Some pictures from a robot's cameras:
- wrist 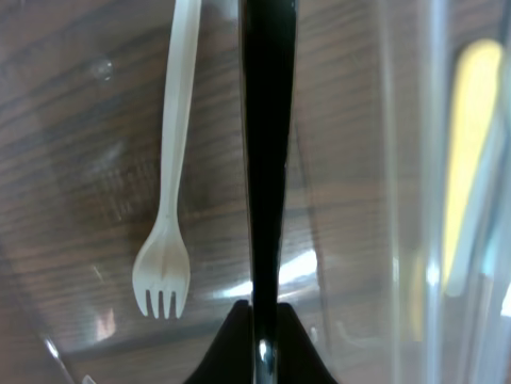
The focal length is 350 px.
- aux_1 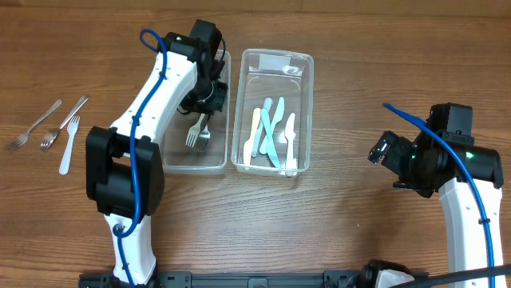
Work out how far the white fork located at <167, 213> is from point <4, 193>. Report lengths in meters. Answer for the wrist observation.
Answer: About 0.077 m, straight-line.
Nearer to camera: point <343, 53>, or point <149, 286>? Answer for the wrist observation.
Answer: Looks like point <343, 53>.
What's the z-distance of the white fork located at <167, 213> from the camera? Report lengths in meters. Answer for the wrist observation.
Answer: It's about 0.177 m away.
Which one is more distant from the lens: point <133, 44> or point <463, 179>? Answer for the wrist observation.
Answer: Point <463, 179> lies farther out.
